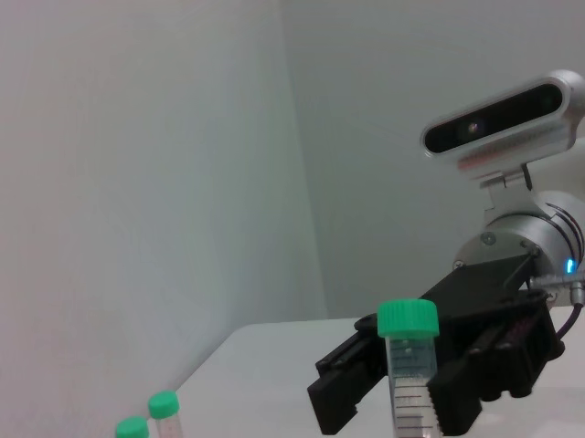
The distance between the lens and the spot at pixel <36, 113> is five hundred three millimetres.
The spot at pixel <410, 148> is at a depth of nine hundred seventy-seven millimetres.
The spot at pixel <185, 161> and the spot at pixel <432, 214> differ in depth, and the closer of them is the spot at pixel <185, 161>.
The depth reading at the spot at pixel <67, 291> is five hundred twenty-one millimetres.
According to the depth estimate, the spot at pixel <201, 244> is seven hundred thirty-nine millimetres from the camera.
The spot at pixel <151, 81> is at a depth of six hundred sixty-seven millimetres.
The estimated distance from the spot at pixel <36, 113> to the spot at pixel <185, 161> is two hundred thirty-five millimetres.
